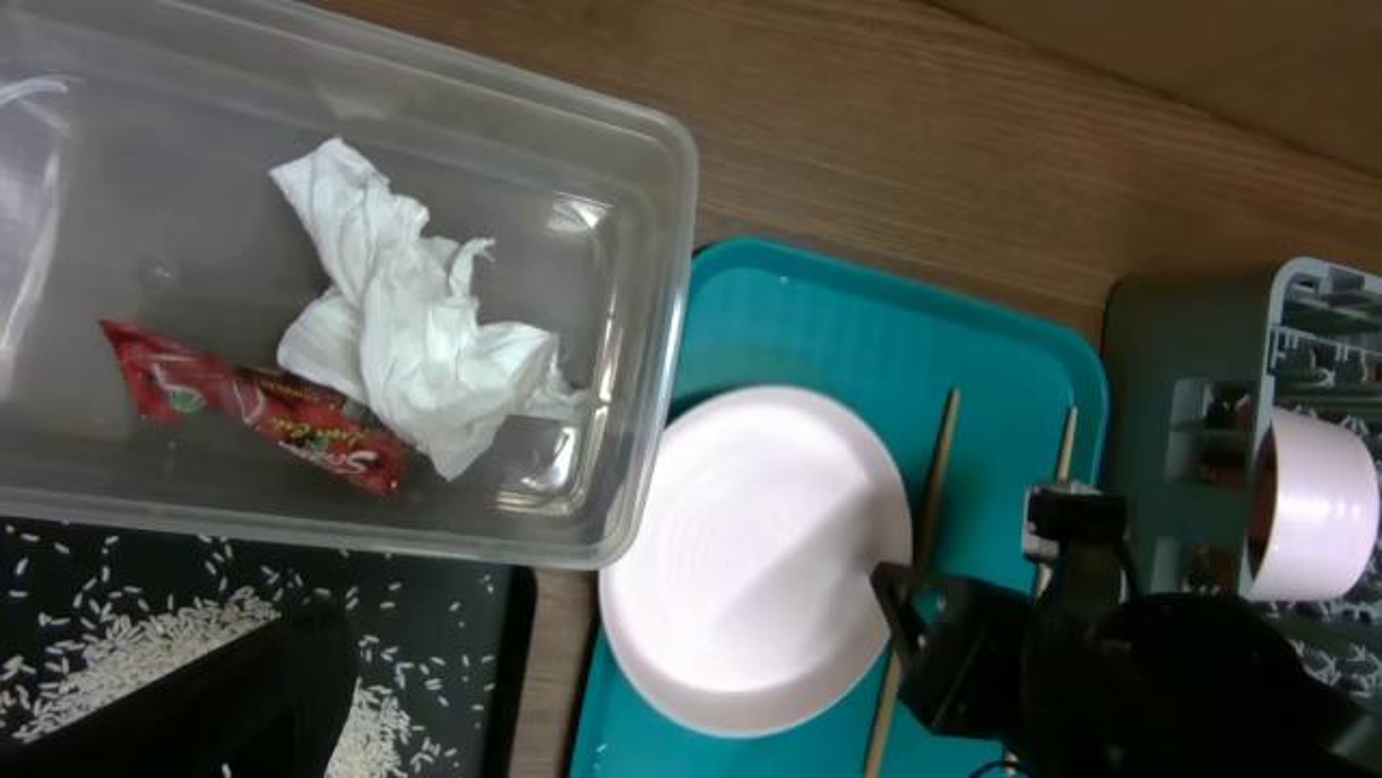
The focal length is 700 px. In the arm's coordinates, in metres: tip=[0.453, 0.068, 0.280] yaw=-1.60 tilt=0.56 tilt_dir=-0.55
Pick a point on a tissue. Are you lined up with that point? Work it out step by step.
Tissue: at (385, 338)
Where the gripper would land: (531, 467)
Offset right in the image ≈ -0.066 m
Offset up in the image ≈ 0.061 m
Image right, in the arm's axes = (cos(yaw), sin(yaw)) = (cos(-1.60), sin(-1.60)) = (-0.029, -1.000)
Image up, in the arm's axes = (-sin(yaw), cos(yaw)) = (1.000, -0.029)
Move = offset right × image right + offset up × image up = -0.066 × (-0.029, -1.000) + 0.061 × (1.000, -0.029) = (0.063, 0.064) m
Target = tip + move = (0.453, 0.068) + (0.063, 0.064) = (0.516, 0.132) m
Distance to move = √(0.063² + 0.064²) = 0.090 m
Lined up (within 0.02 m)? 0.090 ≥ 0.02, so no
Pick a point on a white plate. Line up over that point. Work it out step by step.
White plate: at (746, 627)
Where the gripper would land: (531, 467)
Offset right in the image ≈ 0.119 m
Offset up in the image ≈ -0.093 m
Image right, in the arm's axes = (cos(yaw), sin(yaw)) = (cos(-1.60), sin(-1.60)) = (-0.029, -1.000)
Image up, in the arm's axes = (-sin(yaw), cos(yaw)) = (1.000, -0.029)
Move = offset right × image right + offset up × image up = 0.119 × (-0.029, -1.000) + (-0.093) × (1.000, -0.029) = (-0.096, -0.116) m
Target = tip + move = (0.453, 0.068) + (-0.096, -0.116) = (0.357, -0.048) m
Distance to move = √((-0.096)² + (-0.116)²) = 0.151 m
Already lined up (within 0.02 m)? 0.151 ≥ 0.02, so no
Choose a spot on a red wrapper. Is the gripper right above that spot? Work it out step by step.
Red wrapper: at (184, 381)
Where the gripper would land: (531, 467)
Offset right in the image ≈ -0.149 m
Offset up in the image ≈ 0.042 m
Image right, in the arm's axes = (cos(yaw), sin(yaw)) = (cos(-1.60), sin(-1.60)) = (-0.029, -1.000)
Image up, in the arm's axes = (-sin(yaw), cos(yaw)) = (1.000, -0.029)
Move = offset right × image right + offset up × image up = -0.149 × (-0.029, -1.000) + 0.042 × (1.000, -0.029) = (0.046, 0.148) m
Target = tip + move = (0.453, 0.068) + (0.046, 0.148) = (0.499, 0.216) m
Distance to move = √(0.046² + 0.148²) = 0.155 m
Lined up (within 0.02 m)? 0.155 ≥ 0.02, so no
